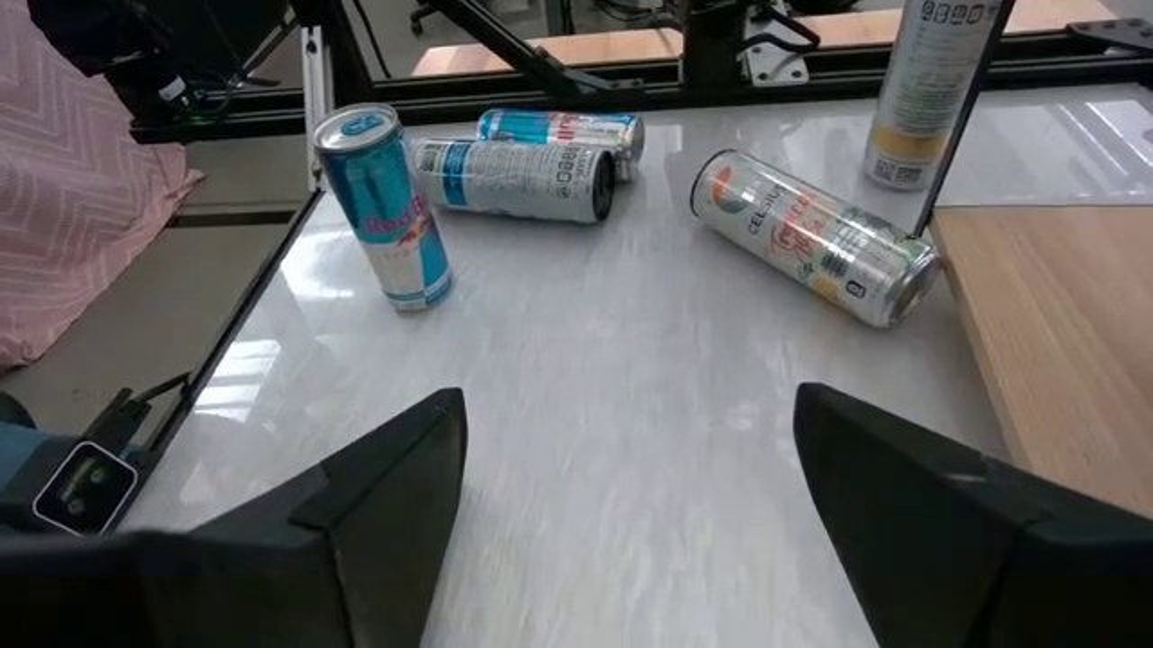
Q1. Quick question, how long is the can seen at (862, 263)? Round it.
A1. Approx. 16 centimeters

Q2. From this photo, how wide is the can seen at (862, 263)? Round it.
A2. Approx. 5 centimeters

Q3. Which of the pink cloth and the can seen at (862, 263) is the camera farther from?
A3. The pink cloth

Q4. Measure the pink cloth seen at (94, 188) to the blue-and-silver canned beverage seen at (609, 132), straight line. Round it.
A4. Approx. 212 centimeters

